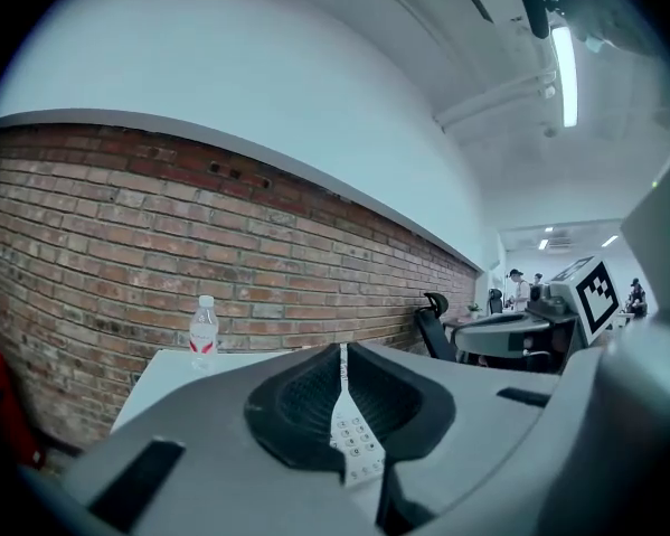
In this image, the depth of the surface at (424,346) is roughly 4 feet.
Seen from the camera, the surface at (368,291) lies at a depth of 3 feet.
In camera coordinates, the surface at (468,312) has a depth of 6 feet.
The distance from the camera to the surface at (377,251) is 3 feet.
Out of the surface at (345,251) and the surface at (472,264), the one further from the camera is the surface at (472,264).
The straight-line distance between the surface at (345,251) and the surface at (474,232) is 7 feet.
